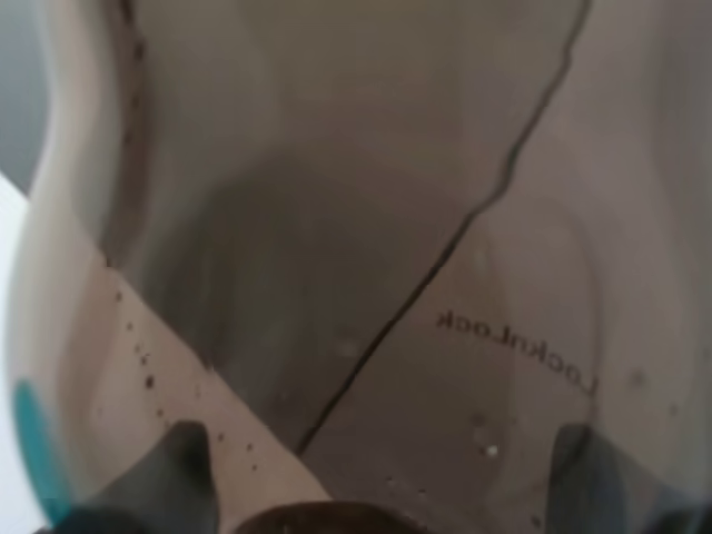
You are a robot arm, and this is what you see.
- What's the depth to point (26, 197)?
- Maybe 36.8 cm.
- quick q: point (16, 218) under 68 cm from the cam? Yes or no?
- Yes
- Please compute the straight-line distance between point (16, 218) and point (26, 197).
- Somewhere around 1.7 cm.
